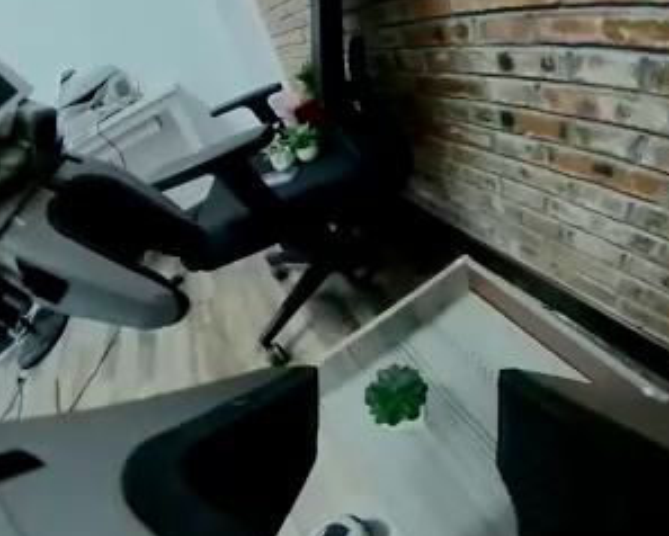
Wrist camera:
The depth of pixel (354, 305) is 42.2 in.
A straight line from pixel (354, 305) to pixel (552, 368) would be 28.7 in long.
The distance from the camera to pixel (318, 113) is 43.4 in.
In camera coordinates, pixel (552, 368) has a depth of 14.7 in.
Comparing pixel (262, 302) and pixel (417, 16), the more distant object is pixel (262, 302).
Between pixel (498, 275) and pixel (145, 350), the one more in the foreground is pixel (498, 275).
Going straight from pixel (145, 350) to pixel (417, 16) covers 58.9 in.
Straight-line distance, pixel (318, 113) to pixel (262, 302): 27.8 in.
